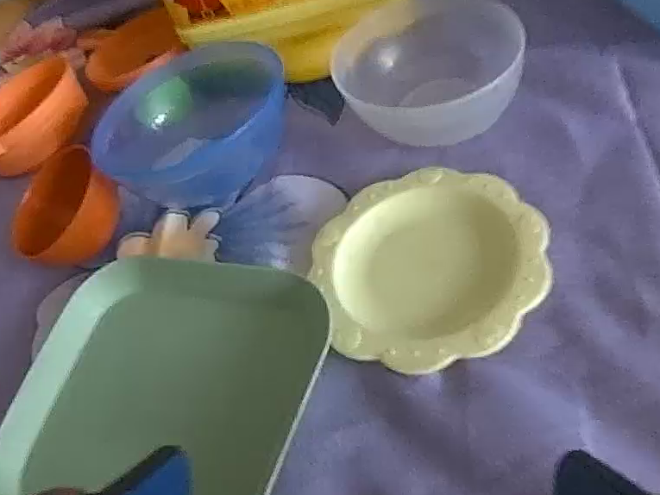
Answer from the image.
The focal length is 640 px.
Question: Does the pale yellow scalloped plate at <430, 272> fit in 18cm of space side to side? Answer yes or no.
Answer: Yes

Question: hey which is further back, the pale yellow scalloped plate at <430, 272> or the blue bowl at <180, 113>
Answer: The blue bowl

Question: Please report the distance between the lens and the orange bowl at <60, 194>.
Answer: Around 32.0cm

